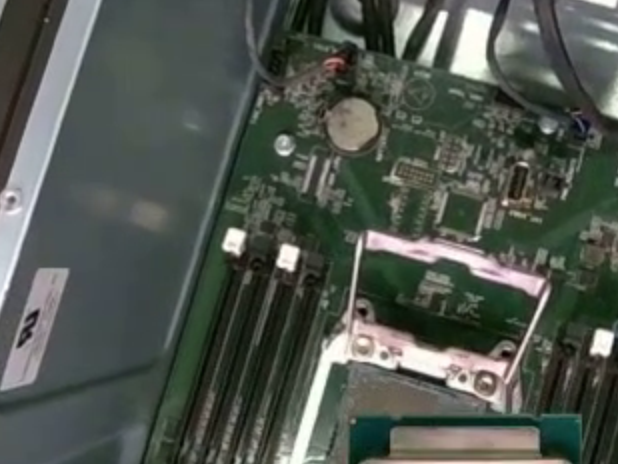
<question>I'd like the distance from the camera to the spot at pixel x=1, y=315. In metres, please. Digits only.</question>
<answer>0.163</answer>
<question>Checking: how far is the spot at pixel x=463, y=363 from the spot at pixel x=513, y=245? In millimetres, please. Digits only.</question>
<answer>48</answer>
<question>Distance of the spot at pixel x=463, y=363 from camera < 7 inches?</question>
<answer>no</answer>
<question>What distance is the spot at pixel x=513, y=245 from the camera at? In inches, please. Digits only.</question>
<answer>11.4</answer>
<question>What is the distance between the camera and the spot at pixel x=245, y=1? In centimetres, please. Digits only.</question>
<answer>27.0</answer>
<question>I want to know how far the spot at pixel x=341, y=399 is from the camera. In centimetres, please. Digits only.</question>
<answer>29.6</answer>
